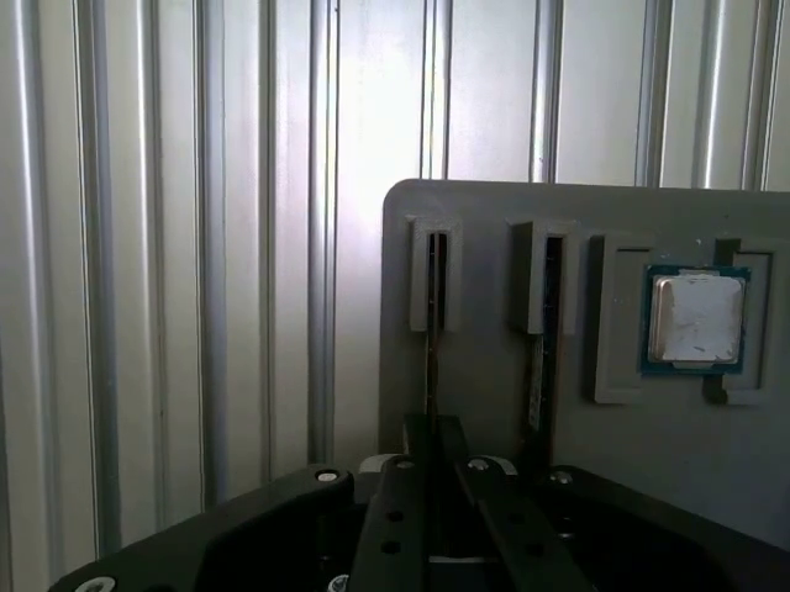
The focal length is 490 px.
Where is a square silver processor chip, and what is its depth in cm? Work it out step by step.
Location: (698, 305)
Edges: (693, 365), (700, 270)
Apparent span = √((700 − 693)² + (365 − 270)²) = 95 px
Actual span ≈ 3.2 cm
Distance = focal length × actual span / apparent span = 490 × 3.2 / 95 = 16.5 cm
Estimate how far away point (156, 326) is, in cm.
17.4
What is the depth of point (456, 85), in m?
0.169
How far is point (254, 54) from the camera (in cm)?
16.6
